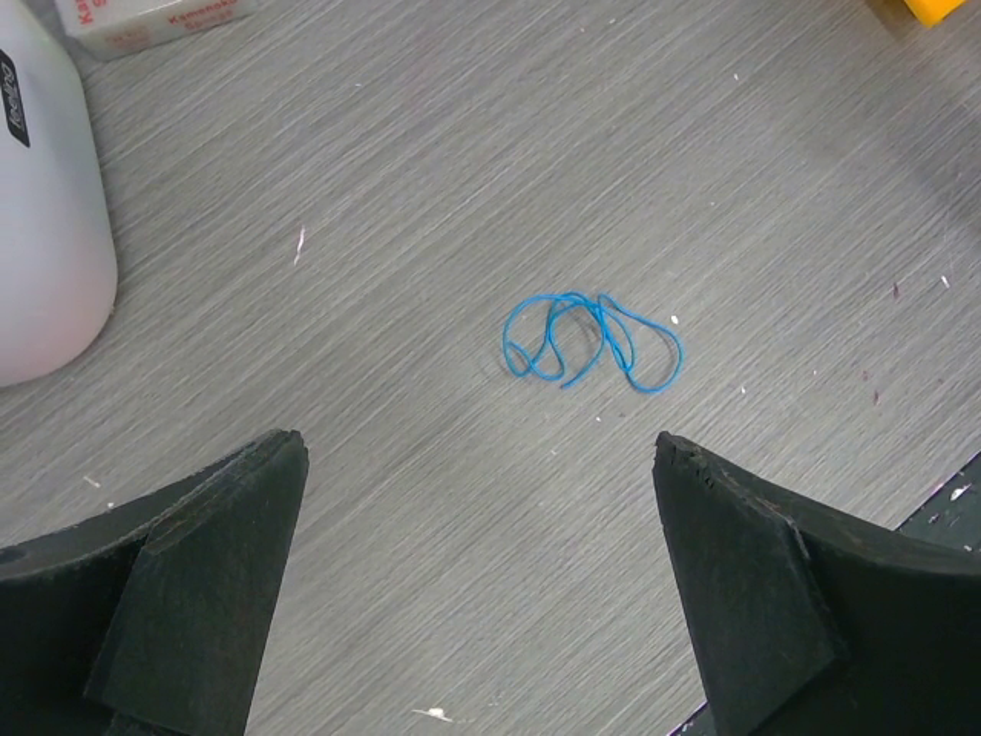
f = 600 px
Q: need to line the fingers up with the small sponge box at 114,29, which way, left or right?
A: left
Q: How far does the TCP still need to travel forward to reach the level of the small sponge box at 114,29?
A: 0.307 metres
